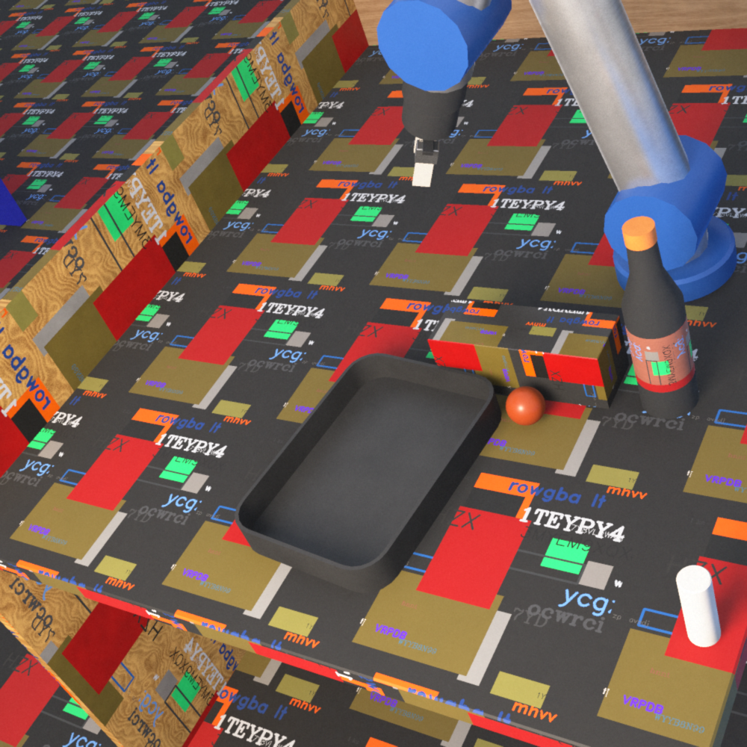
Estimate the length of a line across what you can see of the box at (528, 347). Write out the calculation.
Real size ≈ 8.8 cm
Opposite edges: (523, 385), (534, 307)
Apparent size = sqrt((534 - 523)^2 + (385 - 307)^2) = 79 px
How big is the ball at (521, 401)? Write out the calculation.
Real size ≈ 4.2 cm
Opposite edges: (511, 391), (539, 419)
Apparent size = sqrt((539 - 511)^2 + (419 - 391)^2) = 40 px
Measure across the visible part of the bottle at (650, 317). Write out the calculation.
Real size ≈ 5.9 cm
Opposite edges: (624, 322), (685, 312)
Apparent size = sqrt((685 - 624)^2 + (322 - 312)^2) = 62 px
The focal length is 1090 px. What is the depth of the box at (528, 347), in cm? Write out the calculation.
Distance from the camera = focal length * real size / apparent size = 1090 * 8.8 / 79 = 121.4 cm
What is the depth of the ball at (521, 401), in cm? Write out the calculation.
Distance from the camera = focal length * real size / apparent size = 1090 * 4.2 / 40 = 114.5 cm
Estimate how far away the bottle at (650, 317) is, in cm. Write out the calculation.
Distance from the camera = focal length * real size / apparent size = 1090 * 5.9 / 62 = 103.7 cm
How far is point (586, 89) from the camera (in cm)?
113.2
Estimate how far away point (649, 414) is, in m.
1.148
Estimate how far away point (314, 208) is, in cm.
165.3
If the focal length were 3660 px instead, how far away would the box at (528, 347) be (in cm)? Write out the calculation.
Distance from the camera = focal length * real size / apparent size = 3660 * 8.8 / 79 = 407.7 cm
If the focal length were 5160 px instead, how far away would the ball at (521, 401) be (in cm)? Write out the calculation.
Distance from the camera = focal length * real size / apparent size = 5160 * 4.2 / 40 = 541.8 cm
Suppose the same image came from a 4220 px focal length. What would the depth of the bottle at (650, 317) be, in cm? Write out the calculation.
Distance from the camera = focal length * real size / apparent size = 4220 * 5.9 / 62 = 401.6 cm
